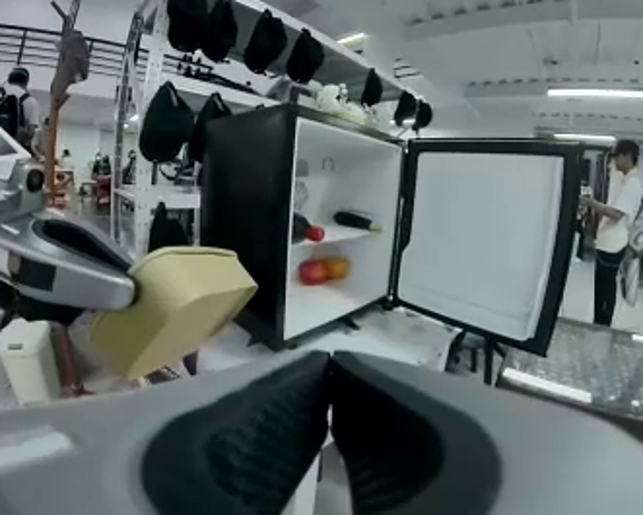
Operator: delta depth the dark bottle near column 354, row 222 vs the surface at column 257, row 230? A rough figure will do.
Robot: about 27 cm
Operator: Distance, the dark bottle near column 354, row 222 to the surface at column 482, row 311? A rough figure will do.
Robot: about 41 cm
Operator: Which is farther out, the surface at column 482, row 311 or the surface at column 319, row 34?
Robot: the surface at column 319, row 34
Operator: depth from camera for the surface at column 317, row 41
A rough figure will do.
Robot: about 113 cm
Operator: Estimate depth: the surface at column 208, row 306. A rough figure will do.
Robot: about 23 cm
